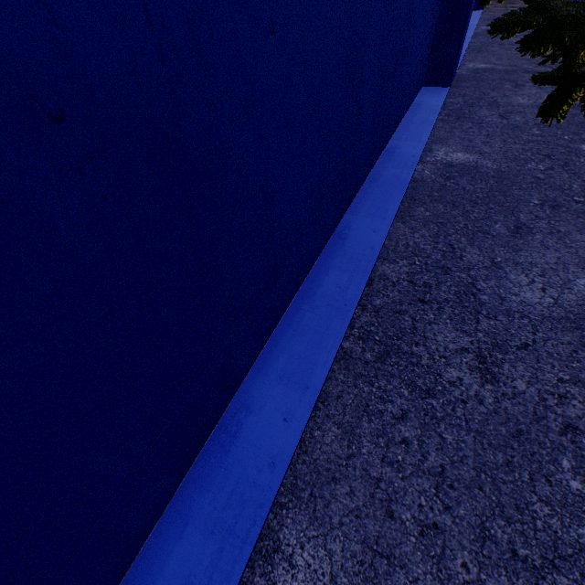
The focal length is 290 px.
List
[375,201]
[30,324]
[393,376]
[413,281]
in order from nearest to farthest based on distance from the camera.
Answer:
[30,324] < [393,376] < [413,281] < [375,201]

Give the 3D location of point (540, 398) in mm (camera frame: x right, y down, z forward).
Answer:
(1528, 650, 1801)

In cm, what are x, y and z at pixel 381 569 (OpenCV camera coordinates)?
(42, 129, 136)

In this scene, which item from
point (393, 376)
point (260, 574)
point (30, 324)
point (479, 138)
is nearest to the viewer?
point (30, 324)

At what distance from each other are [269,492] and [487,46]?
1112 cm

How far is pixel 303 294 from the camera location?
8.10ft

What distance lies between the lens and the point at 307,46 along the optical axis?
156cm

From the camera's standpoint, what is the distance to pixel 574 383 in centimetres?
184

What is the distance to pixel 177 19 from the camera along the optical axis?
868 millimetres

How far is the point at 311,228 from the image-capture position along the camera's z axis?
236 cm

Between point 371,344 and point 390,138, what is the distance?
354cm

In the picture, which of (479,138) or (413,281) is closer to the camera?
(413,281)

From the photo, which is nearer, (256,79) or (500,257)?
(256,79)

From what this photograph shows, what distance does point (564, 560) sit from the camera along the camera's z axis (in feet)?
4.36

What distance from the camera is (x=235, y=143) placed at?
125cm

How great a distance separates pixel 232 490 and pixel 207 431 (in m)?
0.34

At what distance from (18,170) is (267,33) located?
3.74 feet

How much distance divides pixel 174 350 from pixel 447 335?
187 cm

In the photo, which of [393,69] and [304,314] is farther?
[393,69]

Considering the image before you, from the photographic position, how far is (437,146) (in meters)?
4.15

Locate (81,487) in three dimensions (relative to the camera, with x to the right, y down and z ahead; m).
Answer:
(-0.73, 0.68, 1.02)

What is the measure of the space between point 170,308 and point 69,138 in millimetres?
639

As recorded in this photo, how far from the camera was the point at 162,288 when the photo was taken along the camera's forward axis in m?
1.10
